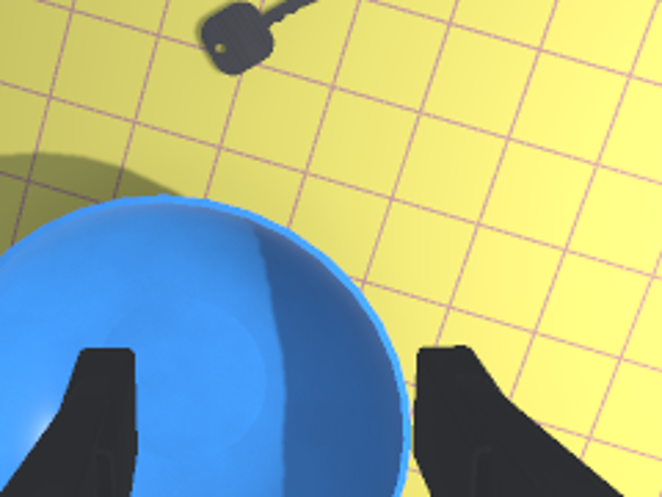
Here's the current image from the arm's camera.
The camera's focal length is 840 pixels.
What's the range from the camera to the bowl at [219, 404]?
0.386m.
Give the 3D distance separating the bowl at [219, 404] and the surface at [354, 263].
0.089m.
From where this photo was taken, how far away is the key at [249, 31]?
0.349m.
